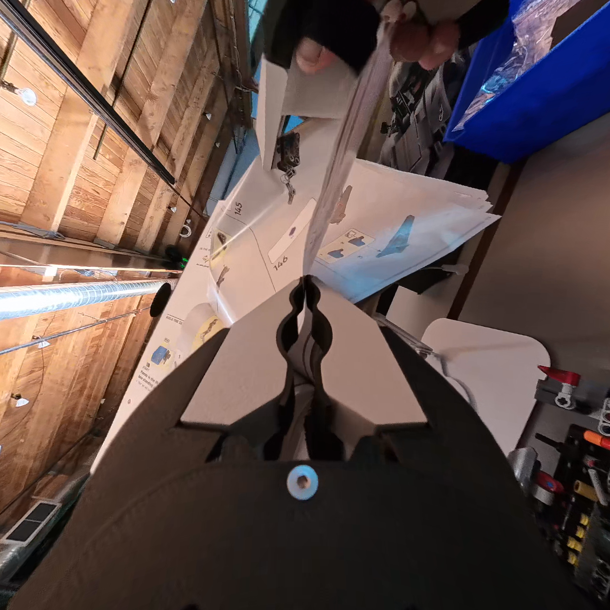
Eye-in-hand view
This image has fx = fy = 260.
Guess how far the point at [55, 413] is from the lens. Answer in centimeters. Digits only. 403
Checking: how far is the point at [512, 159] from my camera right now (centimeters)? Digits only. 35
What's nearer the camera in this picture, the point at [75, 275] or the point at [102, 85]? point at [102, 85]
Work out how far the point at [55, 413] is from the point at [75, 275]. Answer in centimeters. Digits only. 246
Which of the two, the point at [63, 253] or the point at [301, 121], is further from the camera? point at [63, 253]
how far is it the point at [63, 253] to the point at [102, 85]
Answer in centimeters. Digits only. 184
what depth is the point at [7, 230] at
Answer in centimeters. Digits only. 236
Checking: how far is the point at [301, 121] from the point at [7, 230] (centimeters)? Digits only. 353
